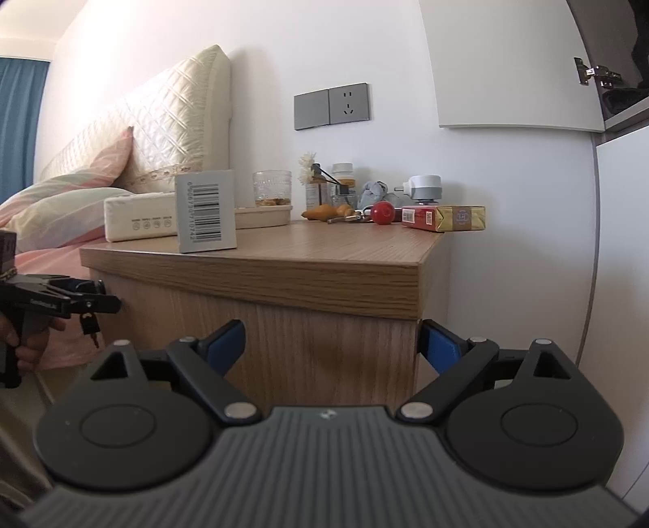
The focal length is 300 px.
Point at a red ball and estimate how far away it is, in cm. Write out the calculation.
Position in the image: (381, 213)
Opposite edges: (370, 213), (395, 213)
Span in the image = 395 - 370 = 25 px
Physical span ≈ 3.0 cm
Distance = focal length * physical span / span in the image = 300 * 3.0 / 25 = 36.0 cm
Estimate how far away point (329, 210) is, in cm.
49.7
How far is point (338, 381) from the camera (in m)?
0.153
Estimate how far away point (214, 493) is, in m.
0.033
